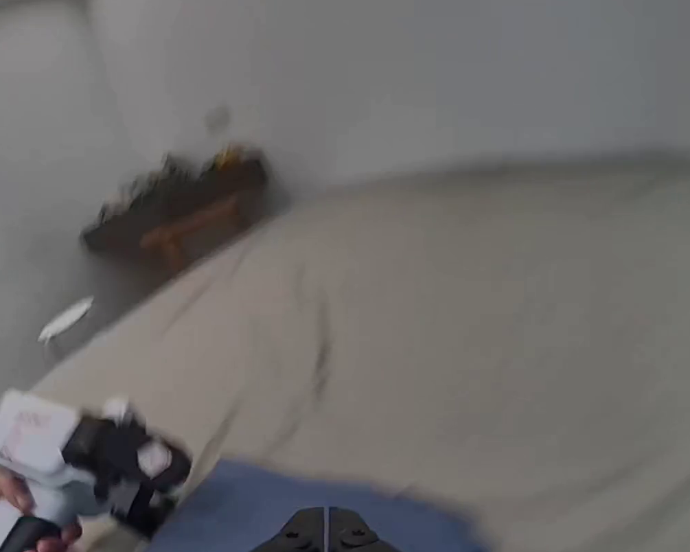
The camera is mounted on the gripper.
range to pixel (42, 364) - 1.64 meters
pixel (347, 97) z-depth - 1.48 meters
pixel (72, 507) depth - 0.19 meters
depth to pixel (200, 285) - 0.92 meters
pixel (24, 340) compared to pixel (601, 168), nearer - pixel (601, 168)
